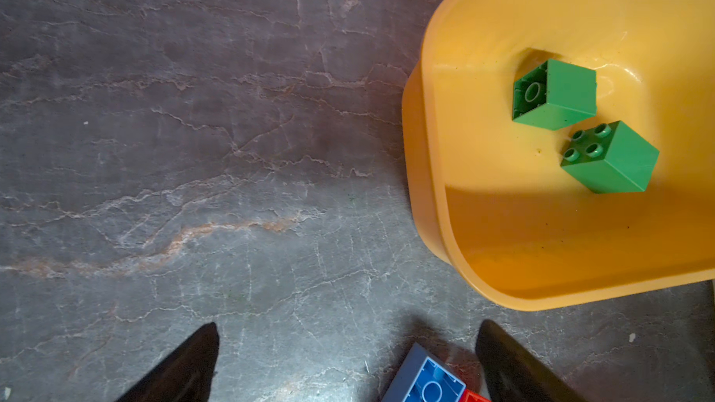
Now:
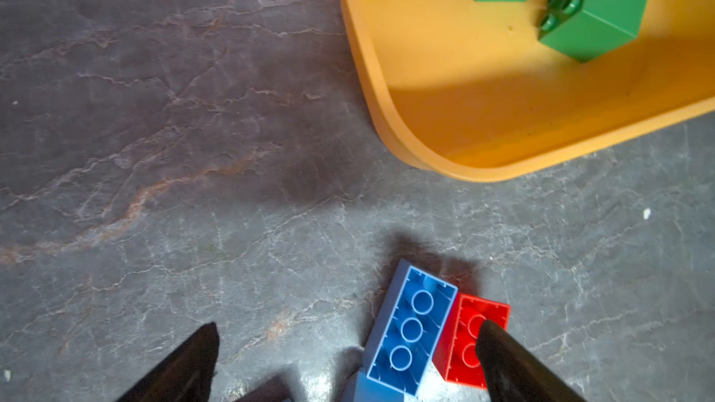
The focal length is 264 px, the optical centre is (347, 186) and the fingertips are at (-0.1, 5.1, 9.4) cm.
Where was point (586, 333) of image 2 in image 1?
out of view
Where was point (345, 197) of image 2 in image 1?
[373, 273]
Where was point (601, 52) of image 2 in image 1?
[613, 190]
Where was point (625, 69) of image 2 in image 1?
[629, 207]
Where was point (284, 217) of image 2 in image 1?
[314, 281]
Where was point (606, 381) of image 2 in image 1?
out of view
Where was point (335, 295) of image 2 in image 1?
[348, 366]
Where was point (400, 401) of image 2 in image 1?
out of view
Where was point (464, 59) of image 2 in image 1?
[498, 169]
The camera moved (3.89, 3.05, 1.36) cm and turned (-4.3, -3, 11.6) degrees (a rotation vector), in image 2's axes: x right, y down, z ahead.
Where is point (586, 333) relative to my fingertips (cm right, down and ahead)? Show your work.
Same point in image 1: out of view, so can't triangulate
Depth ≈ 18.6 cm
Right of the camera ≈ 16.9 cm
Down from the camera ≈ 9.8 cm
From the fingertips = (right, down, depth) - fingertips = (16.9, 9.8, 18.6) - (-0.1, 5.1, 9.4) = (17.0, 4.7, 9.2) cm
Would the fingertips close on that exact spot? no
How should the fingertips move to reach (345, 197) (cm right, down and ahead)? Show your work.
Same point in image 1: (373, 273)
Lens distortion: small
Corrected for the turn = (373, 273) rotated by (4.3, 3, -11.6) degrees = (401, 244)
Parallax in x = 401 - 345 = 56 px
Pixels from centre = 401 - 347 = 54 px
Depth = (focal length · move right - pixels from centre · move ahead) / parallax = (264 · 3.89 - 54 · 1.36) / 56 = (1026.96 - 73.44) / 56 = 953.52 / 56 = 17.0 cm
Right of the camera = (x - centre x) · depth / focal length = (345 - 347) · 17.0 / 264 = -0.1 cm
Down from the camera = (y - centre y) · depth / focal length = (197 - 186) · 17.0 / 264 = 0.7 cm
From the fingertips = (right, down, depth) - fingertips = (-0.1, 0.7, 17.0) - (-0.1, 5.1, 9.4) = (0.0, -4.4, 7.6) cm
Would the fingertips close on that exact spot? no
